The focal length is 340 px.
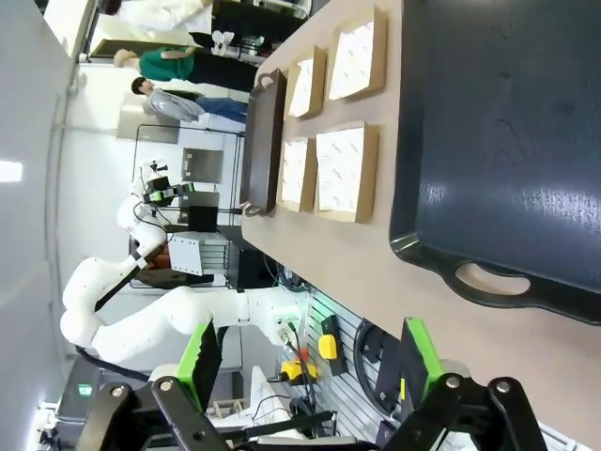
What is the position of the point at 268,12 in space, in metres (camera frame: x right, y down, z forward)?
(-0.239, -1.572, 2.070)

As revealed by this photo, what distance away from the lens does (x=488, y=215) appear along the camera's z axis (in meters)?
0.297

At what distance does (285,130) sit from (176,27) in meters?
1.699

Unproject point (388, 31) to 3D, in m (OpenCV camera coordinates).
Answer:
(0.132, -0.307, 0.444)

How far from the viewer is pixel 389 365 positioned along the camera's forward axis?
623 millimetres

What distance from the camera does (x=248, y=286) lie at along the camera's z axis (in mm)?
1794

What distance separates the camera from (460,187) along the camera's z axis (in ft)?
1.083

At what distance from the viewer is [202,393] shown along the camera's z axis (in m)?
0.104

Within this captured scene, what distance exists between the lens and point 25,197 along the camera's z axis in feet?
8.515

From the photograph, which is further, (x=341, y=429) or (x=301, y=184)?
(x=341, y=429)

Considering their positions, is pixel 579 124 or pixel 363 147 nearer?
pixel 579 124

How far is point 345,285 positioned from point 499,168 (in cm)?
31.9

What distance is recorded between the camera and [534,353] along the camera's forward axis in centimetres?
24.2

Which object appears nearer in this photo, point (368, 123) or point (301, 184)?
point (368, 123)

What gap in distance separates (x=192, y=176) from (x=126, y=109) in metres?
1.231

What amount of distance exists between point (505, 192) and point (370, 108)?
0.898 ft

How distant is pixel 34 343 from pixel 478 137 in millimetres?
4085

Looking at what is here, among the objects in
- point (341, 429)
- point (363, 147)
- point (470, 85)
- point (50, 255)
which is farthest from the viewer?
point (50, 255)

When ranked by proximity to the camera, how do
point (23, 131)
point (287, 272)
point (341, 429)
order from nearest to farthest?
point (341, 429) < point (287, 272) < point (23, 131)

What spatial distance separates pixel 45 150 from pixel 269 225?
357.6 cm

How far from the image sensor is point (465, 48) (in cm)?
30.9

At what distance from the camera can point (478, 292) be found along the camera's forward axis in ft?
0.895

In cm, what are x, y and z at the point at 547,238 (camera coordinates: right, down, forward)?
(20.8, 0.4, 23.7)
